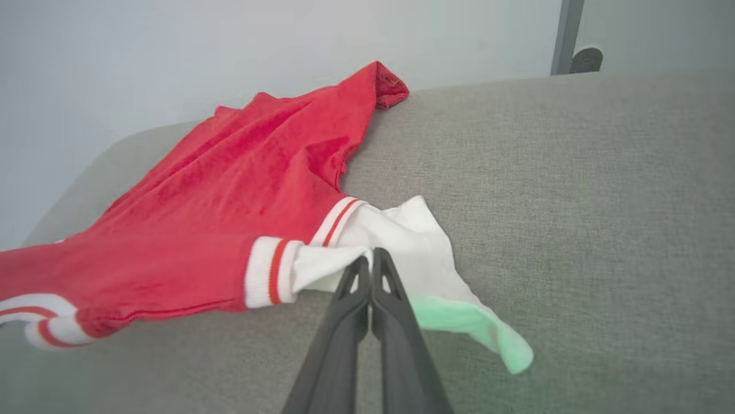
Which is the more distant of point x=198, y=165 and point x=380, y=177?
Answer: point x=198, y=165
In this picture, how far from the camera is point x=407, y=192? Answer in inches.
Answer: roughly 8.8in
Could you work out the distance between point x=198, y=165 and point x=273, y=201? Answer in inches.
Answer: roughly 4.7in
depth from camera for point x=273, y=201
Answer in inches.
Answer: roughly 10.0in
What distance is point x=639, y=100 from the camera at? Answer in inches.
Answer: roughly 8.8in
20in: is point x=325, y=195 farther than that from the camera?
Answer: no
